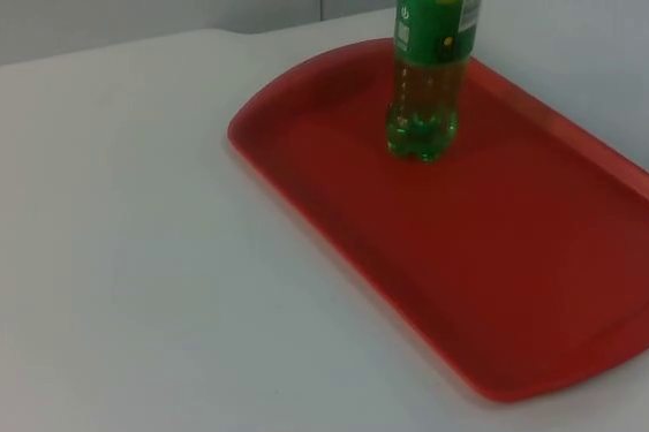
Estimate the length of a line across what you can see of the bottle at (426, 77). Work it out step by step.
Real span ≈ 5.2 cm
Endpoints: (395, 75), (461, 81)
Span in the image = √((461 − 395)² + (81 − 75)²) = 66 px
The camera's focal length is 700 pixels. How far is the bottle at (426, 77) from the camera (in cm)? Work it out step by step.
Depth = focal length × real span ÷ span in the image = 700 × 5.2 ÷ 66 = 55.2 cm
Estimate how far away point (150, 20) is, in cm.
72.0
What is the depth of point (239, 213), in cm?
56.3
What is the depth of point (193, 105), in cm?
65.6
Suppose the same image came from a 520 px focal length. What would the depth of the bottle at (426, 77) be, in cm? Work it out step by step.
Depth = focal length × real span ÷ span in the image = 520 × 5.2 ÷ 66 = 41.0 cm
